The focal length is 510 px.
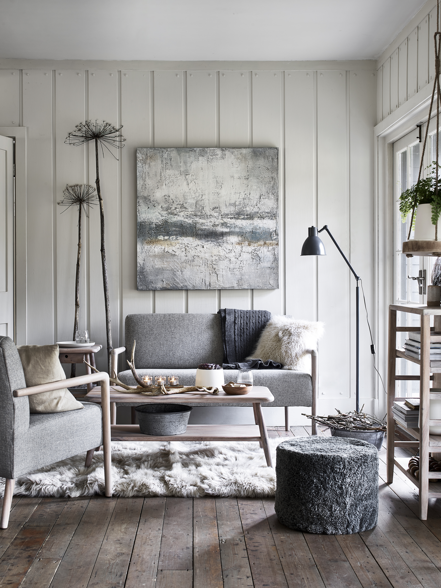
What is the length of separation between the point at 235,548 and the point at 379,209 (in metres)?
3.12

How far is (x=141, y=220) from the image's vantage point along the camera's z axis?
426cm

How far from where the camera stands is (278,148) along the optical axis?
170 inches

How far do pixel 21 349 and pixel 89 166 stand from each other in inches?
89.2

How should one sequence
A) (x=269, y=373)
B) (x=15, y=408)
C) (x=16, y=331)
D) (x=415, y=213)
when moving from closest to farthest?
(x=15, y=408), (x=415, y=213), (x=269, y=373), (x=16, y=331)

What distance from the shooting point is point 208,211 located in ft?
14.0

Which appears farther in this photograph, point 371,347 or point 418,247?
point 371,347

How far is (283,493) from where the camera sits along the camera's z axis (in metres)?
2.24

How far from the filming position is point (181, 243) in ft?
14.0

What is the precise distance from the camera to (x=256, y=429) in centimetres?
310

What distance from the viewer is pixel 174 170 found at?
4.25 metres

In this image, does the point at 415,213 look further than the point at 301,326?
No

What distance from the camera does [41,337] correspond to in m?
4.28

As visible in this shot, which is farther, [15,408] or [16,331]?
[16,331]

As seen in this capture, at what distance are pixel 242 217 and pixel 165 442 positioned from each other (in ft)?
6.33

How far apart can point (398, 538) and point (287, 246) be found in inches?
103

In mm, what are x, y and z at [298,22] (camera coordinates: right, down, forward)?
(563, -1953, 3652)

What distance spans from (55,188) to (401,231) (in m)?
2.89

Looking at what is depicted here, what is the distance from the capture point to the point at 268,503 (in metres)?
2.54

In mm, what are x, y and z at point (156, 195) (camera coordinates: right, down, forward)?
(-535, -825, 4262)

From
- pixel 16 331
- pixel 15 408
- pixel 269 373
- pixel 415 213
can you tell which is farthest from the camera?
pixel 16 331

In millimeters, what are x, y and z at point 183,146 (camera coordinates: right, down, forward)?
(-316, -1252, 4309)

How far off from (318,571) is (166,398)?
4.01ft
